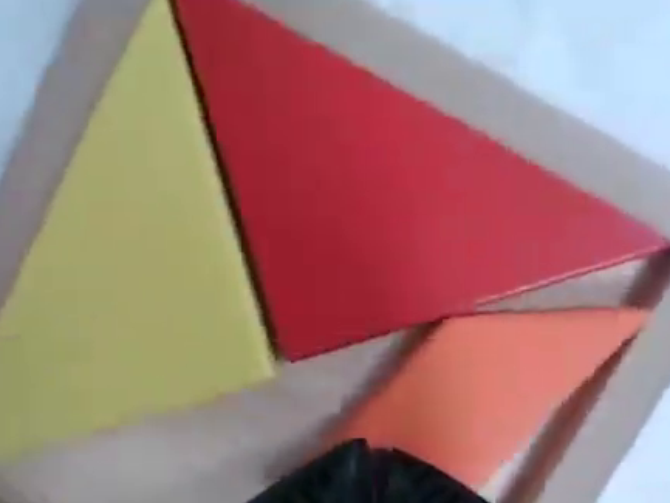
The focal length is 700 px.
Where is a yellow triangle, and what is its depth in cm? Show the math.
Pixel: (130, 321)
Endpoints: (41, 231), (267, 337)
Apparent span = sqrt((267 - 41)^2 + (337 - 231)^2) = 250 px
Actual span: about 4.6 cm
Depth = focal length * actual span / apparent span = 700 * 4.6 / 250 = 12.9 cm
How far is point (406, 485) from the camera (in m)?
0.118
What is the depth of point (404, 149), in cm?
12.9
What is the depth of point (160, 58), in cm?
12.5
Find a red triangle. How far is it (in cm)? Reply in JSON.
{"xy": [387, 215], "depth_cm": 13.0}
